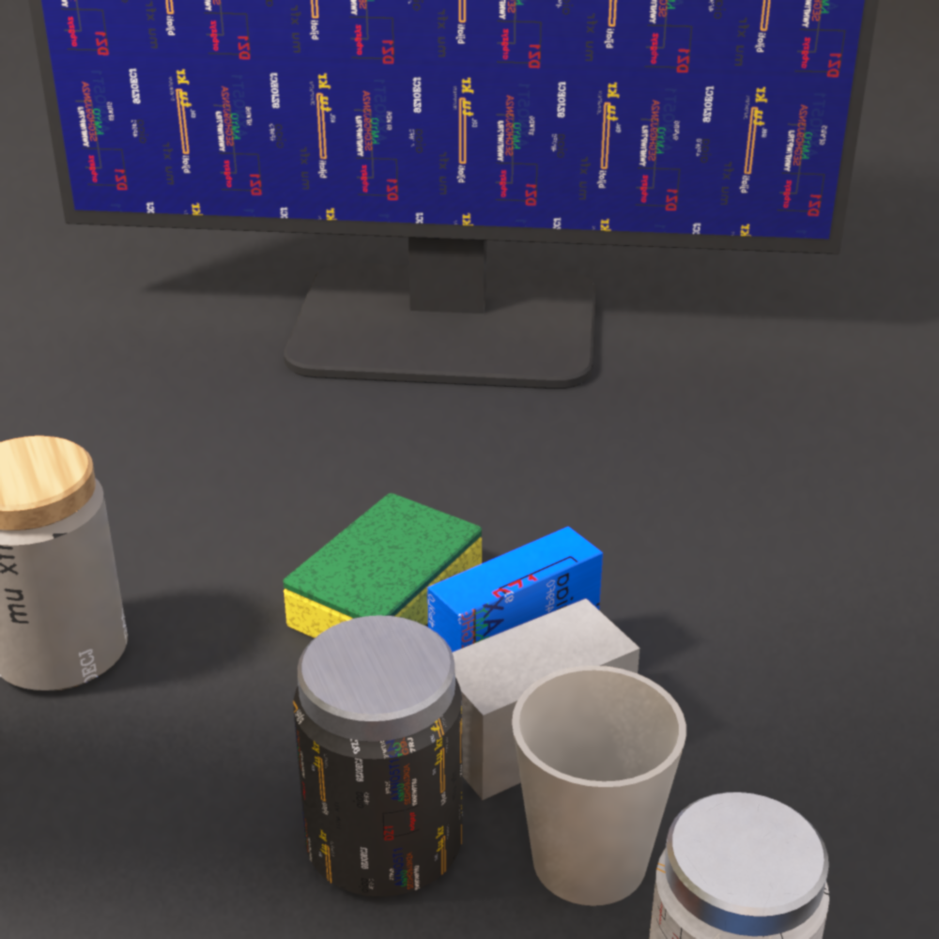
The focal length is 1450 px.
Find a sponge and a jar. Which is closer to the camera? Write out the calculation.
Sponge: at (380, 566), depth ≈ 78.6 cm
Jar: at (379, 755), depth ≈ 58.8 cm
Comparison: 58.8 < 78.6
Closer to the camera: jar
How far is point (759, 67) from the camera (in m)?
0.951
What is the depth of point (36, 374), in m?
1.026
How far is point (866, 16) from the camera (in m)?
0.928
